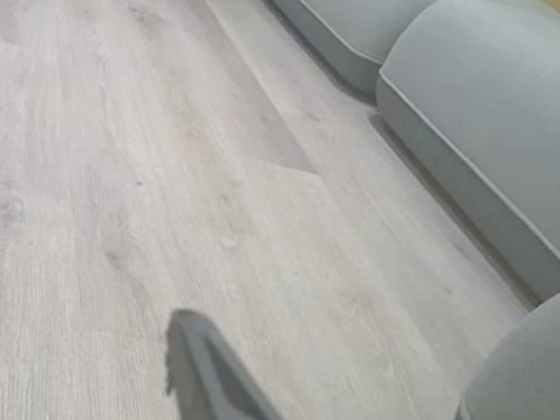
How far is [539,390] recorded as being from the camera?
2.493 ft

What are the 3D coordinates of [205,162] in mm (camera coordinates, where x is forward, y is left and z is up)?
(1410, 149, 97)

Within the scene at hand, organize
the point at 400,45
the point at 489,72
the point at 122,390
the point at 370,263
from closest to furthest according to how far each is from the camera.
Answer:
the point at 122,390 → the point at 370,263 → the point at 489,72 → the point at 400,45

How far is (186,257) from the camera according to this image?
108.3 cm

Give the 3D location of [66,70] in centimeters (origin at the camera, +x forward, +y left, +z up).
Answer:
(152.7, 47.1, 32.2)

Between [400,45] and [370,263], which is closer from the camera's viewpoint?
[370,263]

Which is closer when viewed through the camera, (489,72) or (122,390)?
(122,390)

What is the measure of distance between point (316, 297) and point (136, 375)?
0.40m

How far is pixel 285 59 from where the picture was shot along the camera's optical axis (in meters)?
2.25

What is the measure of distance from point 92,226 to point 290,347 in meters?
0.34

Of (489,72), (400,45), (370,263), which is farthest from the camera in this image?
(400,45)

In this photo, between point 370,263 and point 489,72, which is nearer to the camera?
point 370,263

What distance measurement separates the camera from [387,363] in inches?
42.45

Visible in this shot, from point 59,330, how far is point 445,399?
0.55 meters

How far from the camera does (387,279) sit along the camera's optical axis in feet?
4.26

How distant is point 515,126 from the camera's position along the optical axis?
154.0cm

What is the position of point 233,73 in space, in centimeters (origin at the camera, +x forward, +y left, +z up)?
(195.6, 13.0, 37.2)

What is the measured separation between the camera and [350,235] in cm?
138.9

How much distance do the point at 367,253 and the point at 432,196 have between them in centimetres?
40.8

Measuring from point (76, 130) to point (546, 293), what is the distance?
2.885ft

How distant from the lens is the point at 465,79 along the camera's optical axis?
1710mm

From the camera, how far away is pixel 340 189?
1.56 m

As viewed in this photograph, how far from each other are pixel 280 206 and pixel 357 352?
0.39 metres
